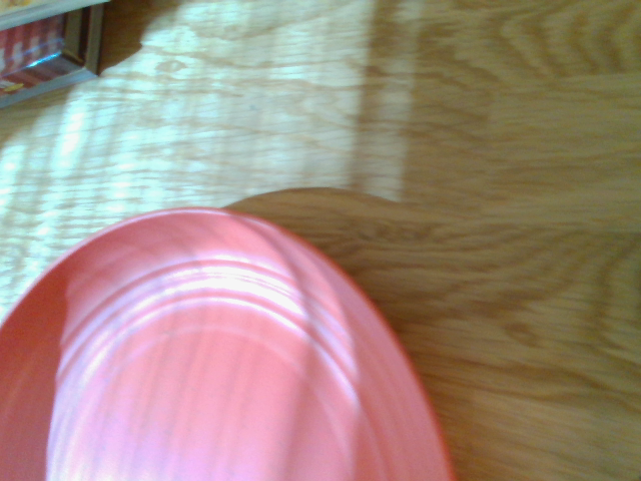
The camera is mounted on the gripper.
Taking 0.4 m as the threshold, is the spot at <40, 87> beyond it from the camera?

no

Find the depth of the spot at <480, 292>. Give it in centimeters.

Estimated at 18.6 cm.

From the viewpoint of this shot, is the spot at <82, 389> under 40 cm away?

yes

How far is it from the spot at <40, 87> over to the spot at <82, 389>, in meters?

Around 0.139 m.

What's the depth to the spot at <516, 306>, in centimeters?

The camera is 18.1 cm from the spot at <516, 306>.

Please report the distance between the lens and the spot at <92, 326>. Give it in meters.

It's about 0.240 m away.

